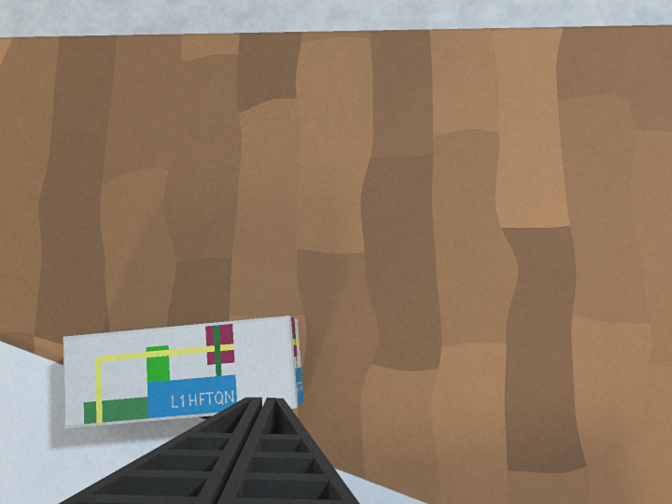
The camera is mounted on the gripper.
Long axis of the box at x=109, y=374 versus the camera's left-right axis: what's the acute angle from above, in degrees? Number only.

5

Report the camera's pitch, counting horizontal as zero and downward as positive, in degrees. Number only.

80

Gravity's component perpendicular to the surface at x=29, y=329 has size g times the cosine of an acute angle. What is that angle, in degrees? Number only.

0

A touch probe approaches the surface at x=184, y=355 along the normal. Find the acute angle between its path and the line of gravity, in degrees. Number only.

0

